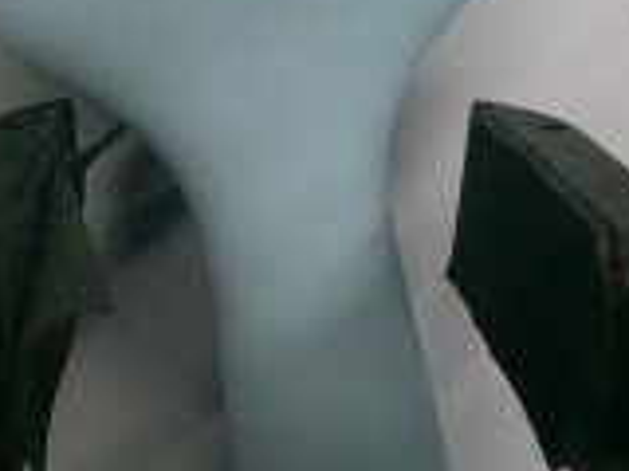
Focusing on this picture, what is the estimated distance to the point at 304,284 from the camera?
8.4cm

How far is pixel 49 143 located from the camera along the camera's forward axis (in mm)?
89

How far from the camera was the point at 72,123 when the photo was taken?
9.8cm

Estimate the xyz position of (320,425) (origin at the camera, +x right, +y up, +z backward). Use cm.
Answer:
(0.0, -1.8, -8.3)

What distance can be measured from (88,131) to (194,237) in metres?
0.02

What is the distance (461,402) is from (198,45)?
64mm

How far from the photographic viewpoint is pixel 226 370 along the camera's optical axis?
8.7 centimetres

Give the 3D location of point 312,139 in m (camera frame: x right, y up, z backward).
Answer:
(0.000, 0.010, -0.085)

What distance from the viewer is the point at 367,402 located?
8.4 cm

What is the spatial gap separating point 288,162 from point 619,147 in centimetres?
6.2

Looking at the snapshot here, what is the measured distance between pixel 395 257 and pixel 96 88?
0.114ft

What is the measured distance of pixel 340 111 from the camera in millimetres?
86

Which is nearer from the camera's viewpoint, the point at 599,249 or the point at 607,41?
the point at 599,249

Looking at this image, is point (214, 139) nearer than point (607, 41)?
Yes

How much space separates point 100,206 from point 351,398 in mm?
47

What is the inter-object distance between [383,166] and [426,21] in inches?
0.61

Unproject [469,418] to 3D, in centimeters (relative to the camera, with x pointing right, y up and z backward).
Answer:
(2.1, -2.5, -12.0)

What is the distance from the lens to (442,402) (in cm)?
12.0

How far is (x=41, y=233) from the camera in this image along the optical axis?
8.3 centimetres

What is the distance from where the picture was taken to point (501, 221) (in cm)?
9.3
